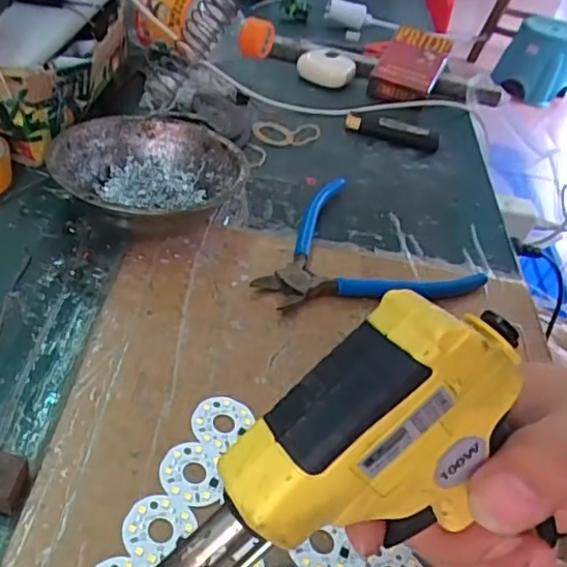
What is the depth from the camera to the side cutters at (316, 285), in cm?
41.1
